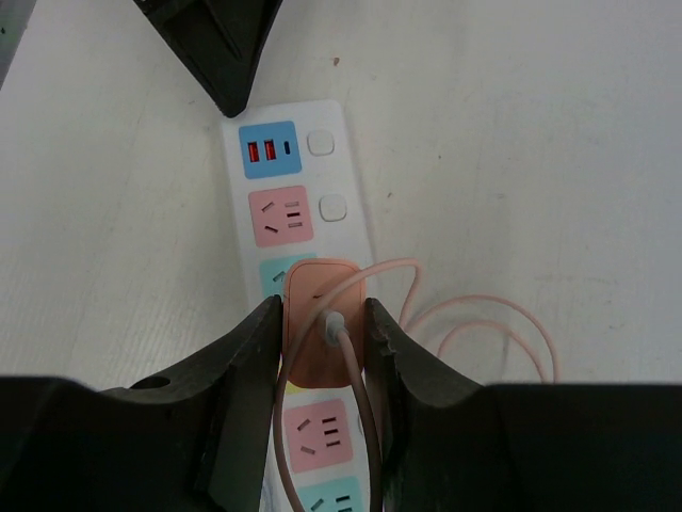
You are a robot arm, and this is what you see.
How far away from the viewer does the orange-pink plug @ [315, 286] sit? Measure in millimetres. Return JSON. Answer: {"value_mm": 135}
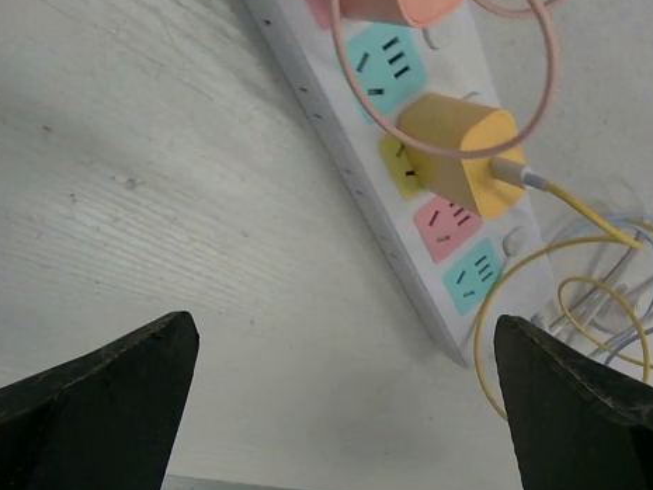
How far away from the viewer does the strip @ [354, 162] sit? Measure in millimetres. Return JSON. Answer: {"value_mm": 237}
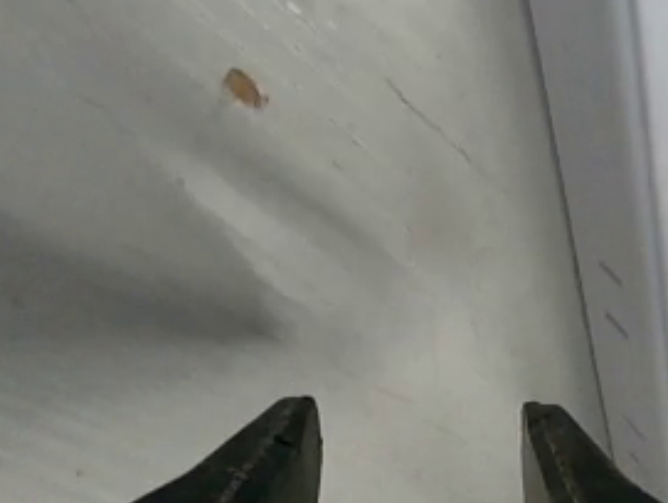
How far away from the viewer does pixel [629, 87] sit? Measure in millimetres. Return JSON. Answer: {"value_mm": 118}
